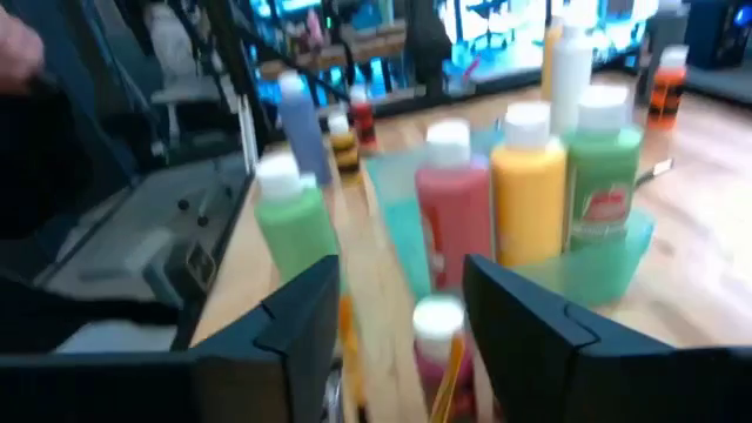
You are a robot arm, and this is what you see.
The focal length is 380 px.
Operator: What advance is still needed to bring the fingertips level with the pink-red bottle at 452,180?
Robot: 135 mm
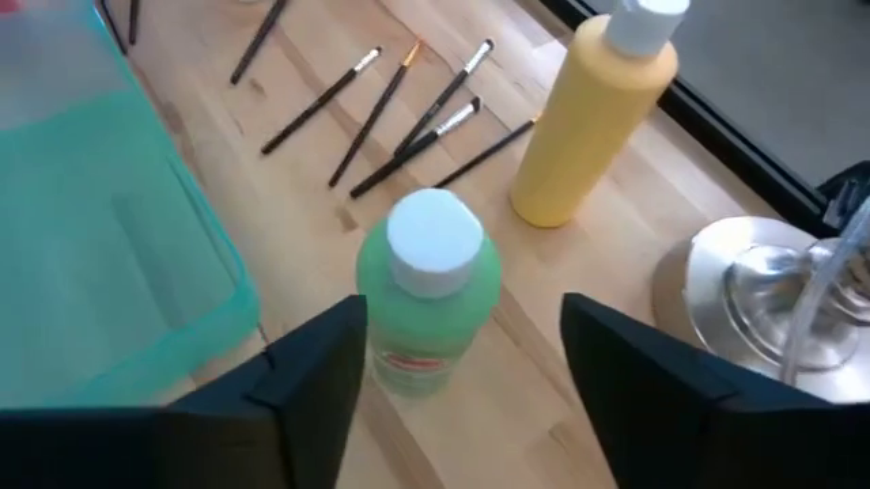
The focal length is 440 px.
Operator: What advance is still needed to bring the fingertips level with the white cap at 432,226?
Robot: 21 mm
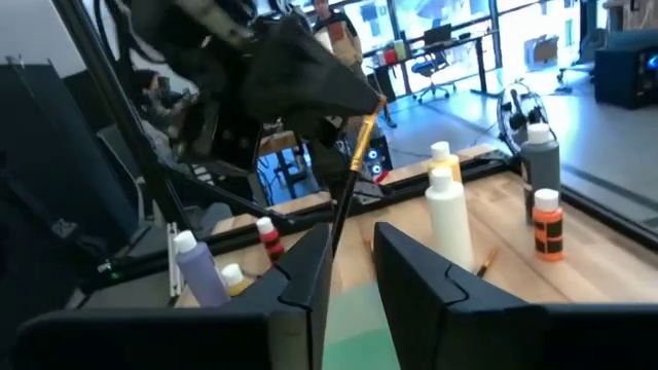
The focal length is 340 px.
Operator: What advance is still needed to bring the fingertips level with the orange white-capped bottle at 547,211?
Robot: 299 mm
